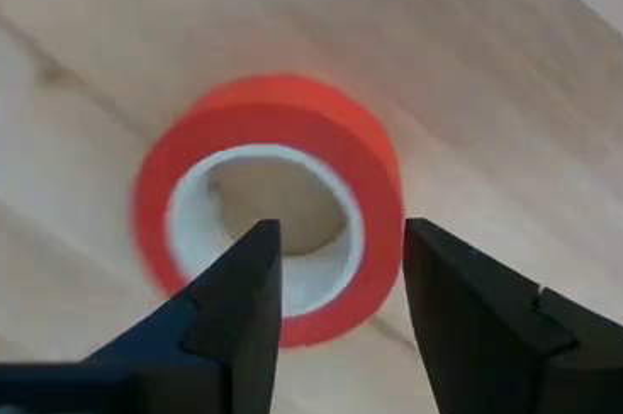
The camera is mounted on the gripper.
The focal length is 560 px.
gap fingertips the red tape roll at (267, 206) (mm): 44
